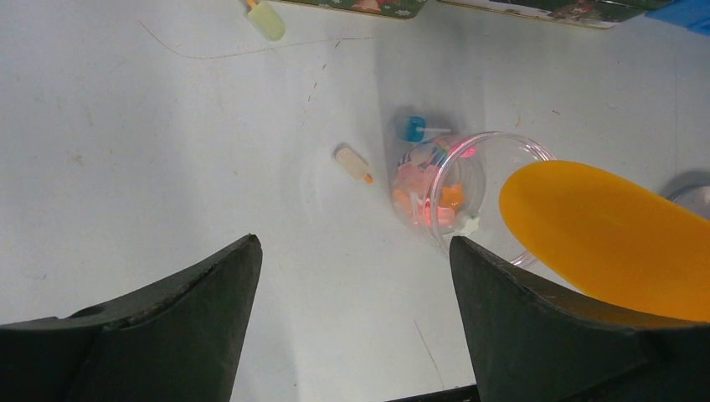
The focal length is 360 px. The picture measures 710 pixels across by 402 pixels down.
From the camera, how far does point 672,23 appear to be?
29.3 cm

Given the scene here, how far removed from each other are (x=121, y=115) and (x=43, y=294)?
0.481 feet

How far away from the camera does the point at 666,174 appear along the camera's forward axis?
33.1cm

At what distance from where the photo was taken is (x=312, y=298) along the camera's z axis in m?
0.298

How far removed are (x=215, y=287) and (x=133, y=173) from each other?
0.684 ft

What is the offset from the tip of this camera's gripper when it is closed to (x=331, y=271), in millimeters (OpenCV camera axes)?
(-19, 40, 148)

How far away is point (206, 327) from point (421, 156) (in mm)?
203

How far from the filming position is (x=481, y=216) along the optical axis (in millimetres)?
310

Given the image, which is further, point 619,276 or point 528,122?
point 528,122

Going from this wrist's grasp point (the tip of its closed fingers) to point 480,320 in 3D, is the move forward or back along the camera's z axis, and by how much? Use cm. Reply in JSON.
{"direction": "back", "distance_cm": 3.6}

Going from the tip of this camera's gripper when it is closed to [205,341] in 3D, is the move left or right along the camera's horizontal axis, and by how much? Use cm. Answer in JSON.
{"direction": "left", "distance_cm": 3.9}

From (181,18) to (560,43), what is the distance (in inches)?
11.79

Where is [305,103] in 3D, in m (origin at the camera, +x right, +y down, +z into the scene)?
(-0.040, -0.075, 0.276)

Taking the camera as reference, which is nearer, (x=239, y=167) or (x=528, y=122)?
(x=239, y=167)

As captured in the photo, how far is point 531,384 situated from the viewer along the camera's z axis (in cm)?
8.0

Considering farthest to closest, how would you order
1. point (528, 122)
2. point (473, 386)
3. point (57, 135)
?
point (473, 386) > point (528, 122) > point (57, 135)

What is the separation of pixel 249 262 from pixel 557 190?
167mm

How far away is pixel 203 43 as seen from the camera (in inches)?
10.20

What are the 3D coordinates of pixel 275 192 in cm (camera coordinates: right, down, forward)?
(-6.4, -0.7, 28.1)

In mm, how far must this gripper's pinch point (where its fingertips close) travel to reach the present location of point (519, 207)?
114

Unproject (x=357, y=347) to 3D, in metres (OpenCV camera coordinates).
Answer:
(0.000, 0.126, 0.310)

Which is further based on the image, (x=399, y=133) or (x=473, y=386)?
(x=473, y=386)

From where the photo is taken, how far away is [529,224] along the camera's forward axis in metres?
0.202

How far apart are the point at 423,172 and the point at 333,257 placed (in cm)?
10.1

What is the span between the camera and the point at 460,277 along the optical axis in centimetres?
13.5

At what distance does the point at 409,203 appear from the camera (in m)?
0.281

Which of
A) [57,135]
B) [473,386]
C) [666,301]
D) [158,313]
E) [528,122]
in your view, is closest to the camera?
[158,313]
